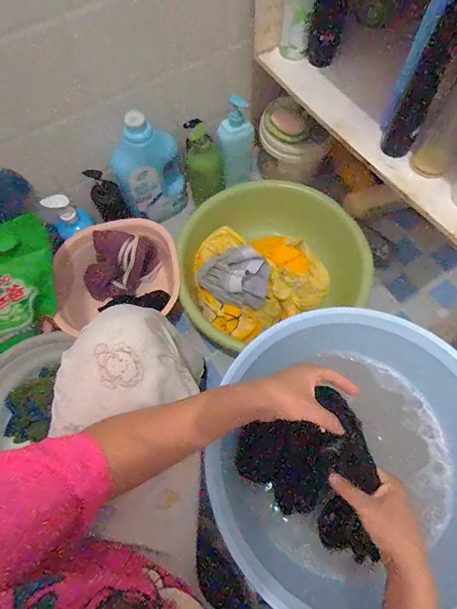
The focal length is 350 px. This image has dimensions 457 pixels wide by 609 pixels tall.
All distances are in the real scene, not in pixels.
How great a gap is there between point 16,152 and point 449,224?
70.4 cm

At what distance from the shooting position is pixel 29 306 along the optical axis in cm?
67.6

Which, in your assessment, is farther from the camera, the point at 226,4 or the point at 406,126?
the point at 226,4

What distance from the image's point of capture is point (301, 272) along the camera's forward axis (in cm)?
78.4

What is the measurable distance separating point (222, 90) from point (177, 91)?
0.109 m

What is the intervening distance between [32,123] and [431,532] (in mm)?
866

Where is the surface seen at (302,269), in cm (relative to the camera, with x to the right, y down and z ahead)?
(16.6, -7.9, 78.5)

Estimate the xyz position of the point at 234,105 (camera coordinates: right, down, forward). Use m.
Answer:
(0.013, -0.465, 0.823)

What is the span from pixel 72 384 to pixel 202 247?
504 millimetres

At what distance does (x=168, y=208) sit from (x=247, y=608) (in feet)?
2.601

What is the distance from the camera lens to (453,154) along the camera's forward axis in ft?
1.736

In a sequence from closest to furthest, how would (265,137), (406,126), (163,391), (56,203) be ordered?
(163,391) → (406,126) → (56,203) → (265,137)

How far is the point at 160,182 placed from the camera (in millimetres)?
836

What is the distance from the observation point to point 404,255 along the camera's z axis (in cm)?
87.5

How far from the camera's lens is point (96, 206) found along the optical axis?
799 mm

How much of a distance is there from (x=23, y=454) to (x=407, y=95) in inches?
26.69

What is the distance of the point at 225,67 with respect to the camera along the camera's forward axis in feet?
2.494

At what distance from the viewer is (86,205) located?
801mm

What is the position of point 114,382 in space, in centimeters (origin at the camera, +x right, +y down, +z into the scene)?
(-12.1, 8.3, 37.6)

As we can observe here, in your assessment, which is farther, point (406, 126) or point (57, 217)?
point (57, 217)

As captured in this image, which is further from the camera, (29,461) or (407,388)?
(407,388)

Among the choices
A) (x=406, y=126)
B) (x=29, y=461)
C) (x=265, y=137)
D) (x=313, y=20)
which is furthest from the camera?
(x=265, y=137)

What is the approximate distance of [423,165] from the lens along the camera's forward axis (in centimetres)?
56.6
